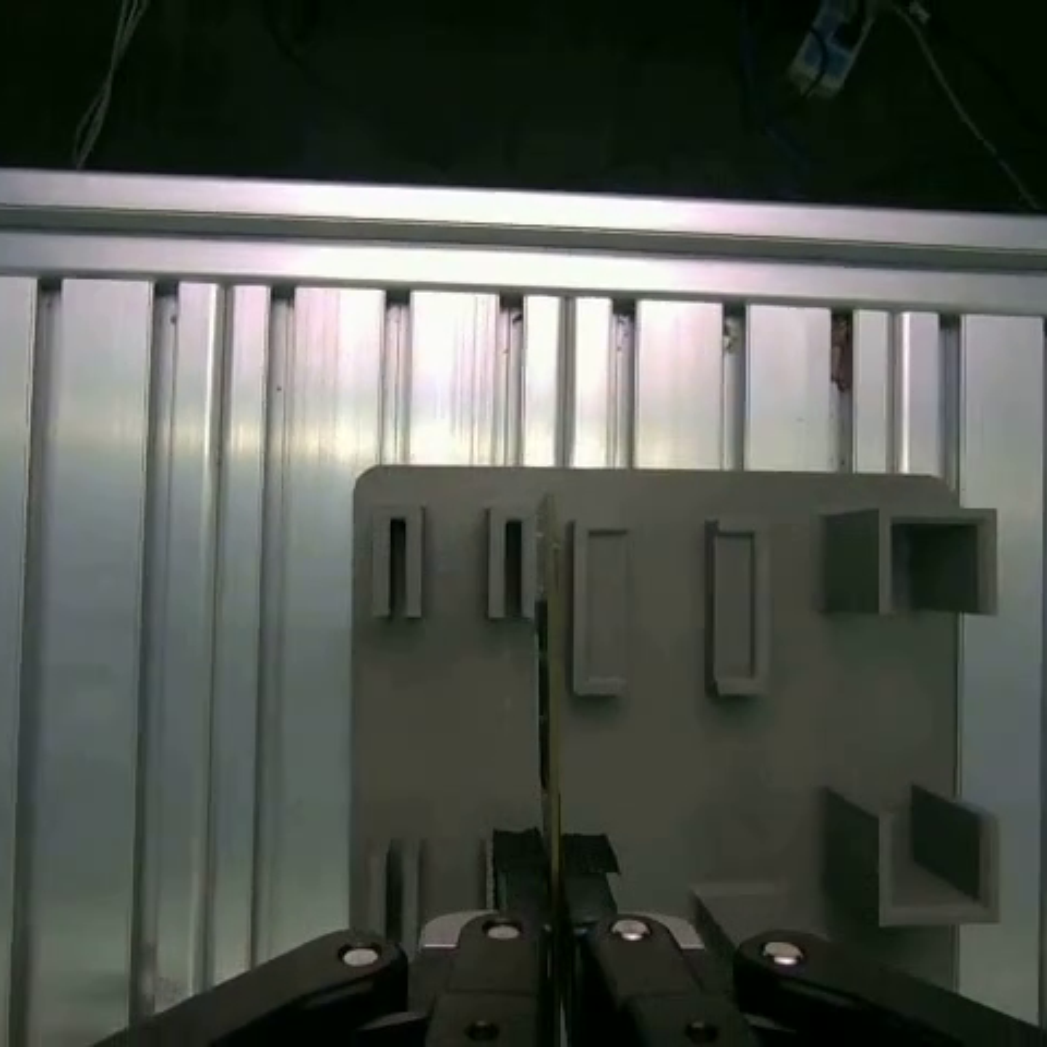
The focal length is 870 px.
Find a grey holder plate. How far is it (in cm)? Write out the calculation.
Position in the image: (760, 718)
Edge pixels: (354, 719), (954, 728)
Span in pixels = √((954 - 354)² + (728 - 719)²) = 600 px
Actual span ≈ 20.7 cm
Distance from the camera = focal length · actual span / span in pixels = 870 · 20.7 / 600 = 30.0 cm
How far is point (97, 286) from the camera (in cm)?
29.7
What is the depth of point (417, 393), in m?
0.301
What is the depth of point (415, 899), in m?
0.266
